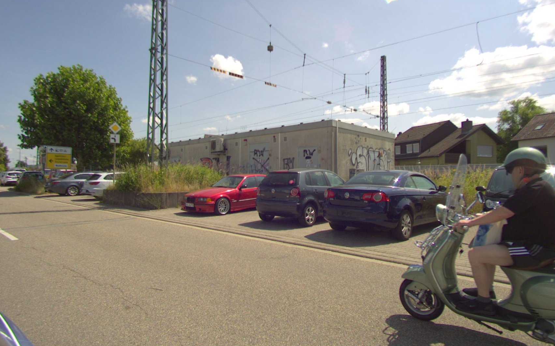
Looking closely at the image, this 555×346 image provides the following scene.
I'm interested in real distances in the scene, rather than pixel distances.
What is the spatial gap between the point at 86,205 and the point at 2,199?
28.0ft

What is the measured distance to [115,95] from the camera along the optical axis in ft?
83.5

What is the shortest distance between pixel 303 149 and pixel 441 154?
25877 millimetres

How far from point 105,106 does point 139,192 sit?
13.4 metres

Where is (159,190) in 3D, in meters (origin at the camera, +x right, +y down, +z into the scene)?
(-4.47, 0.63, 12.22)

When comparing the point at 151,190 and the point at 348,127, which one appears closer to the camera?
the point at 151,190

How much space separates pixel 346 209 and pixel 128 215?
8.00m

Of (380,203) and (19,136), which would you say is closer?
(380,203)

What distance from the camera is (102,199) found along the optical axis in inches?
571

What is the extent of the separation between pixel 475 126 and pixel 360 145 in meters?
29.4

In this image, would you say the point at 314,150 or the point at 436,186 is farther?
the point at 314,150

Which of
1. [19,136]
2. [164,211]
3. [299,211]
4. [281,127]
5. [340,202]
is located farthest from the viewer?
[19,136]

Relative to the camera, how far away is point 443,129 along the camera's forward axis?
39.6 meters

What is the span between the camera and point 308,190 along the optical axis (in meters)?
8.21

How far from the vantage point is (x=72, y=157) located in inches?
946

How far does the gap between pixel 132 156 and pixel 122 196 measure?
56.3 feet

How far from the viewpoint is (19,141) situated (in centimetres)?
2163

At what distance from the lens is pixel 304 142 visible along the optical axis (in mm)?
15014

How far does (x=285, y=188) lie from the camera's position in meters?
8.18

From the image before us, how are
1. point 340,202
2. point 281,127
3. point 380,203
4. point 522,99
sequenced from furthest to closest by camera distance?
point 522,99, point 281,127, point 340,202, point 380,203

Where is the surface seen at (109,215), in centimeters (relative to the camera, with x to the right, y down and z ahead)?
(-587, 146, 1122)

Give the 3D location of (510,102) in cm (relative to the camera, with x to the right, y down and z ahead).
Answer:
(3523, -1044, 5041)

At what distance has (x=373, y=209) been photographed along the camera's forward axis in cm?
642
